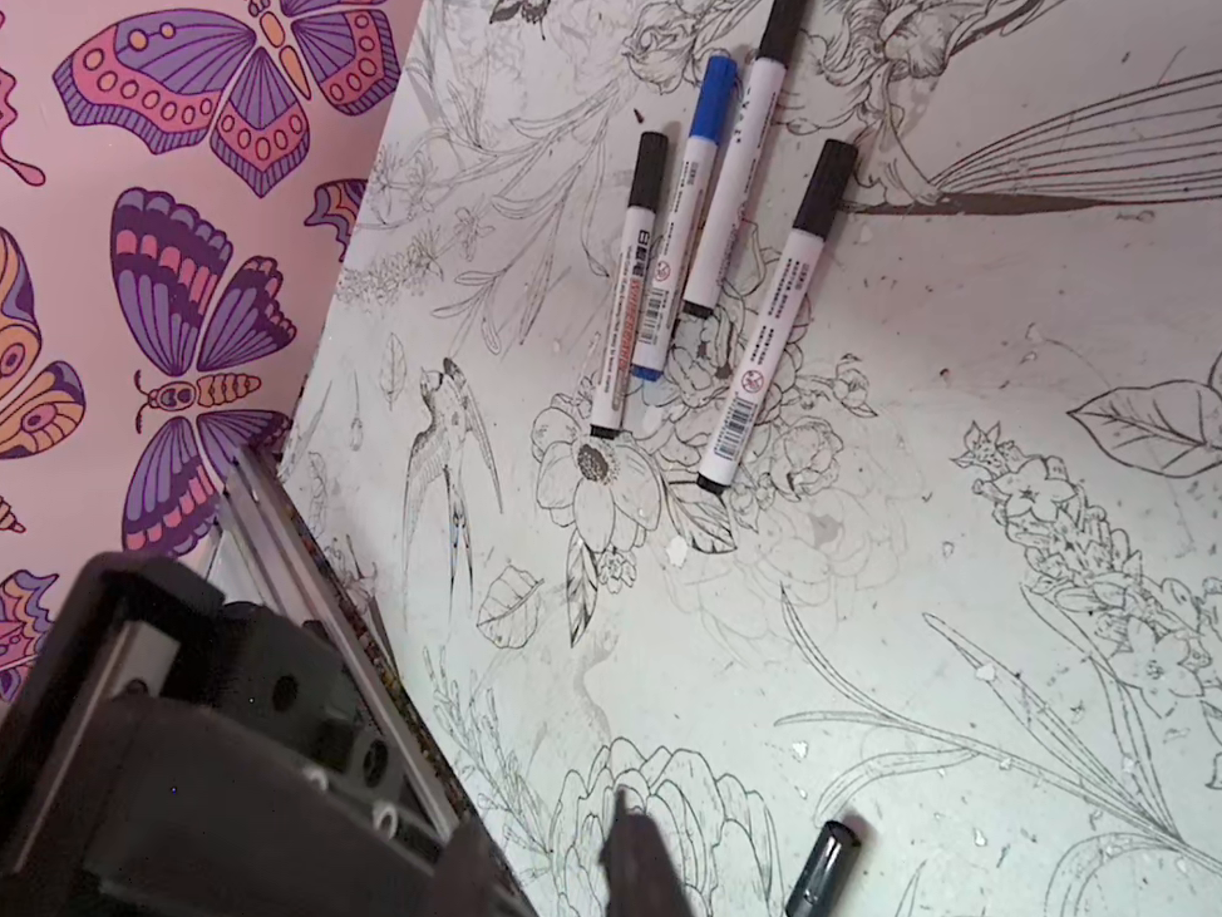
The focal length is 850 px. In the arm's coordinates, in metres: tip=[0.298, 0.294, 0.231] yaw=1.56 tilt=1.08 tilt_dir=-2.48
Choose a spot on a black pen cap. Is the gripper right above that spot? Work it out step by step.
Black pen cap: at (833, 172)
Spot straight below the gripper: (1141, 739)
Gap right in the picture ≈ -0.062 m
Gap up in the picture ≈ 0.185 m
Picture right, in the arm's axes = (cos(yaw), sin(yaw)) = (cos(1.56), sin(1.56)) = (0.011, 1.000)
Picture up, in the arm's axes = (-sin(yaw), cos(yaw)) = (-1.000, 0.011)
Move = gap right * picture right + gap up * picture up = -0.062 * (0.011, 1.000) + 0.185 * (-1.000, 0.011) = (-0.186, -0.060) m
New position = tip + move = (0.298, 0.294) + (-0.186, -0.060) = (0.112, 0.234) m
Distance to move = sqrt((-0.186)^2 + (-0.060)^2) = 0.195 m
Lined up (within 0.02 m)? 0.195 >= 0.02, so no
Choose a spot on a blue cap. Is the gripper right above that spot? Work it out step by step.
Blue cap: at (715, 94)
Spot straight below the gripper: (1141, 739)
Gap right in the picture ≈ -0.112 m
Gap up in the picture ≈ 0.242 m
Picture right, in the arm's axes = (cos(yaw), sin(yaw)) = (cos(1.56), sin(1.56)) = (0.011, 1.000)
Picture up, in the arm's axes = (-sin(yaw), cos(yaw)) = (-1.000, 0.011)
Move = gap right * picture right + gap up * picture up = -0.112 * (0.011, 1.000) + 0.242 * (-1.000, 0.011) = (-0.243, -0.109) m
New position = tip + move = (0.298, 0.294) + (-0.243, -0.109) = (0.055, 0.185) m
Distance to move = sqrt((-0.243)^2 + (-0.109)^2) = 0.266 m
Lined up (within 0.02 m)? 0.266 >= 0.02, so no
